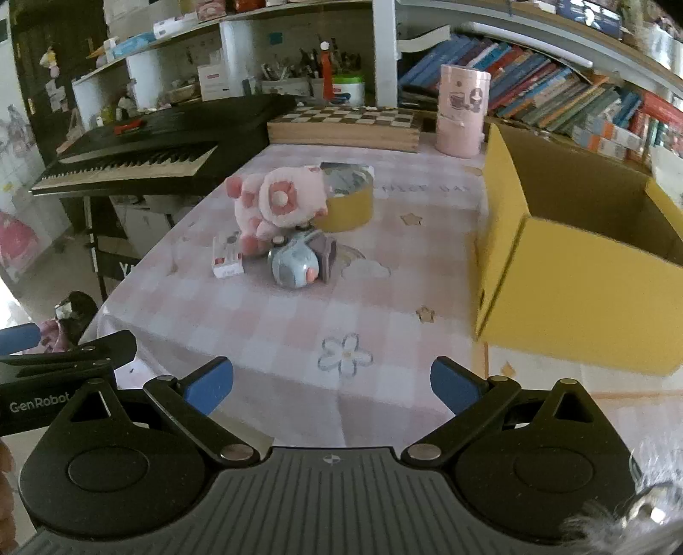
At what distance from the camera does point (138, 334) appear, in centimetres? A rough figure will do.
That's 27 cm.
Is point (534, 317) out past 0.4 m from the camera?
No.
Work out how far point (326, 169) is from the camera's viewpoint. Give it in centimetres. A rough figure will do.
Somewhere near 37 cm.
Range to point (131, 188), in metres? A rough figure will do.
Roughly 0.54 m from the viewpoint.
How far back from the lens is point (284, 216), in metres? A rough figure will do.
0.26 m or so.
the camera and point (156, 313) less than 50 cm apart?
Yes.
